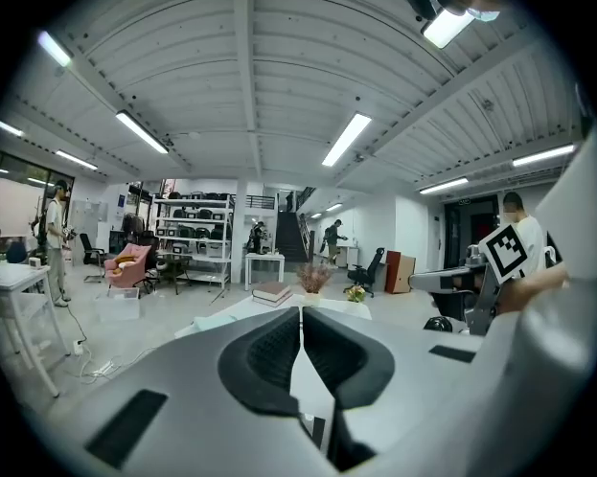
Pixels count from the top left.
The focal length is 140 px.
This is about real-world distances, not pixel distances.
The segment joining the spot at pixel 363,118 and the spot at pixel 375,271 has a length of 9.0 ft.
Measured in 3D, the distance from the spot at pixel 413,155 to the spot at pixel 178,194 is 16.3 ft.
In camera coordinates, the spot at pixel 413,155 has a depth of 6.8 ft.
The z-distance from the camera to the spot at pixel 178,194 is 8.8 ft.
